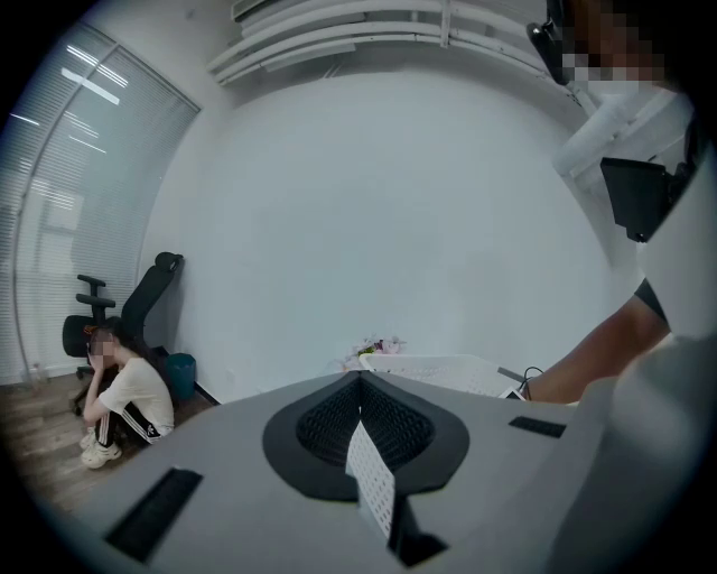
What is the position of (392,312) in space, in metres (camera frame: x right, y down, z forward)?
(0.135, 0.089, 0.637)

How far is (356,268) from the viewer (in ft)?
2.200

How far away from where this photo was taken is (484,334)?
1.861 ft

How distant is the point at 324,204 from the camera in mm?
709

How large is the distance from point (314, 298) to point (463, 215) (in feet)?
2.333

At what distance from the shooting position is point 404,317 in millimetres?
626

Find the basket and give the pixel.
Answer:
(437, 369)

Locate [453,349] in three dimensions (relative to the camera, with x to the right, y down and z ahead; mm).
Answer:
(375, 236, 590)

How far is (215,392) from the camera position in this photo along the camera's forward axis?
2.808 ft

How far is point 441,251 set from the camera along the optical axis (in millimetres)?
606

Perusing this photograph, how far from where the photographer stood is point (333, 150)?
0.710 metres

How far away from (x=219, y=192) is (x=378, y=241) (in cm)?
115.4

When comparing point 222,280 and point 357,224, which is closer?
point 357,224

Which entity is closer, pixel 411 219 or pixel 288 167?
pixel 411 219

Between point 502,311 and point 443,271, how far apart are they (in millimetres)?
302

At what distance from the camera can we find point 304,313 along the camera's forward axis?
715 mm

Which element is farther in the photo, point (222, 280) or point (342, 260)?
point (222, 280)

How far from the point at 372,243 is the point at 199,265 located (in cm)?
113.1
